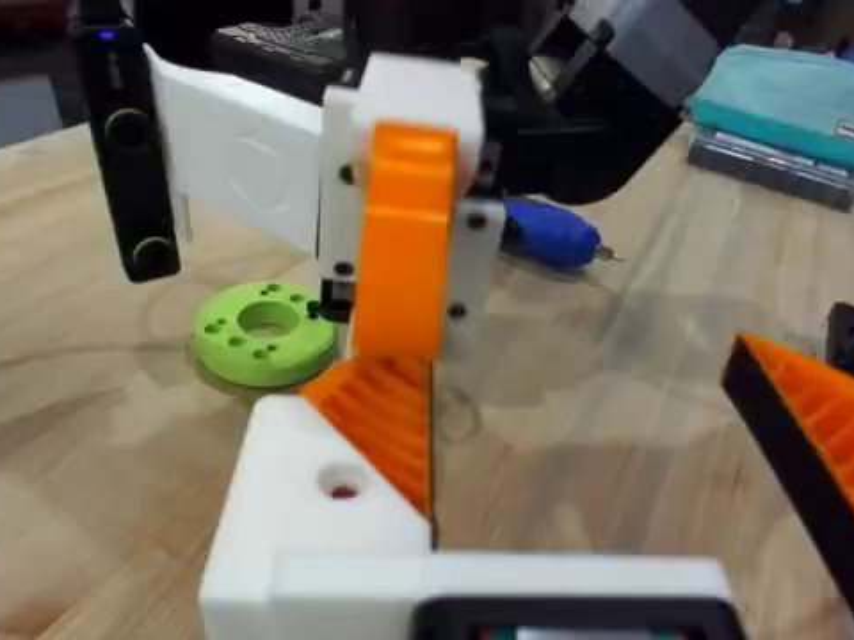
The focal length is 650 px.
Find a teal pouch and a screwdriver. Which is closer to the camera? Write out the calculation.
Teal pouch: at (797, 100), depth ≈ 73.7 cm
Screwdriver: at (548, 237), depth ≈ 52.0 cm
Comparison: 52.0 < 73.7
Closer to the camera: screwdriver
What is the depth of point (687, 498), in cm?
36.5
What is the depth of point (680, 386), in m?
0.443
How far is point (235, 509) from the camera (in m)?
0.123
